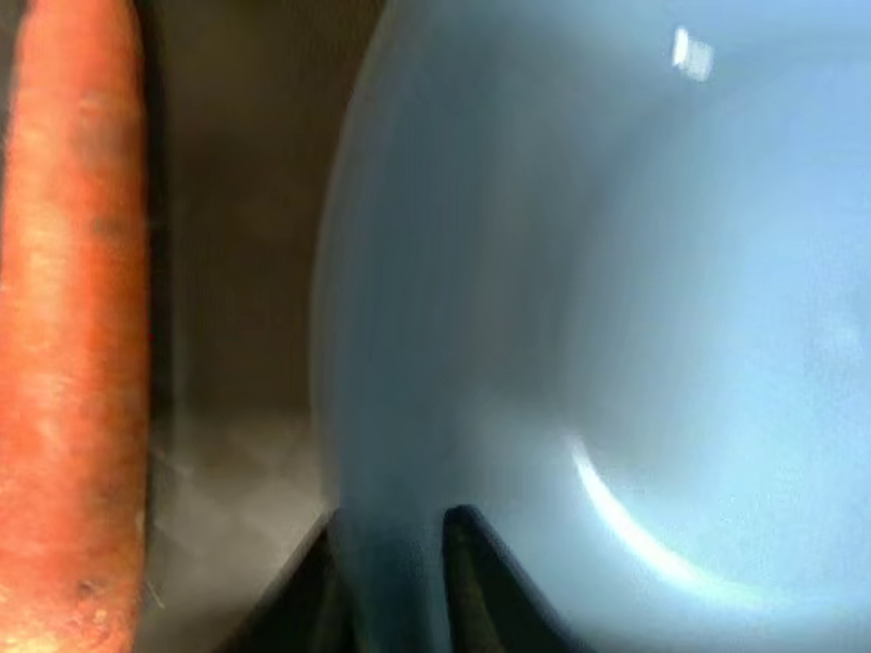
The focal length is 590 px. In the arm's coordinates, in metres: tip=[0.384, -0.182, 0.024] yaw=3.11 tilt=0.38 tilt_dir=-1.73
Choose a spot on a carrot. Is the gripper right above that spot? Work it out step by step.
Carrot: pixel (48, 572)
Spot straight below the gripper: (391, 485)
Error right in the picture ≈ -0.057 m
Error up in the picture ≈ -0.007 m
Picture right, in the arm's axes = (cos(yaw), sin(yaw)) = (cos(3.11), sin(3.11)) = (-1.000, 0.032)
Picture up, in the arm's axes = (-sin(yaw), cos(yaw)) = (-0.032, -1.000)
Move = error right × picture right + error up × picture up = -0.057 × (-1.000, 0.032) + (-0.007) × (-0.032, -1.000) = (0.057, 0.005) m
New position = tip + move = (0.384, -0.182) + (0.057, 0.005) = (0.441, -0.177) m
Length of the move = √(0.057² + 0.005²) = 0.057 m
Lined up (within 0.02 m)? 0.057 ≥ 0.02, so no
